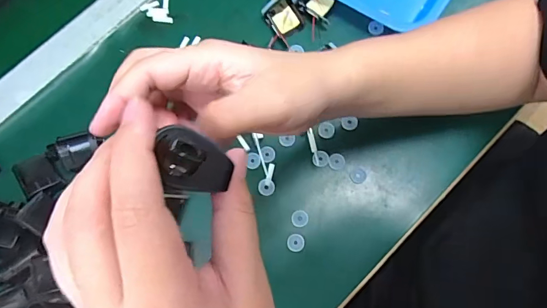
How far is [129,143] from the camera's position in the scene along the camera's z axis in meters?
0.146

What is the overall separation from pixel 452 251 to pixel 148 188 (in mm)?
287

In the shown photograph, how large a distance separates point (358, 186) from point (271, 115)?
0.222 metres

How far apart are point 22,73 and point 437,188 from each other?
48.3cm

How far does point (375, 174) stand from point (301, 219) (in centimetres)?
9.2

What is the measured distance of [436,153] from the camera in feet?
1.353

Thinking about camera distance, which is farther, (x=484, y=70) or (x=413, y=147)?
(x=413, y=147)

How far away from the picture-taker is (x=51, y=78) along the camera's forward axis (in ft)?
1.503

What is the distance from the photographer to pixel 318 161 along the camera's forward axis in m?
0.417

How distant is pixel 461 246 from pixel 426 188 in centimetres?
9.0

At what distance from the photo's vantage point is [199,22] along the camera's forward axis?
46.4cm

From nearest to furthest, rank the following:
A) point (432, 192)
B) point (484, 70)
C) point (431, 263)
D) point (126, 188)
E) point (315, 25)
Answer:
point (126, 188) → point (484, 70) → point (431, 263) → point (432, 192) → point (315, 25)

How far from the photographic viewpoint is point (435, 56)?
304 millimetres

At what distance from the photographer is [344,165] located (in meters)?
0.416

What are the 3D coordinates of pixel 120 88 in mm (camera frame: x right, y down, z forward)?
(-87, -37, 224)

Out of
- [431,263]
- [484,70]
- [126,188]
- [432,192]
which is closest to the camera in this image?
[126,188]

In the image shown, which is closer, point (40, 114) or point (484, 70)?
point (484, 70)

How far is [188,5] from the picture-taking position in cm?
47.1

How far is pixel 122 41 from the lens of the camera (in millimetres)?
462

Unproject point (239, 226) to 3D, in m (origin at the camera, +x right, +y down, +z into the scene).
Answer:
(-0.016, 0.033, 0.180)

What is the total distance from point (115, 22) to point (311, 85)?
0.335m

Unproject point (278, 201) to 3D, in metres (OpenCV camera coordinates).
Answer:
(0.005, 0.050, 0.414)

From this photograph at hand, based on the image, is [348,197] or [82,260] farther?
[348,197]
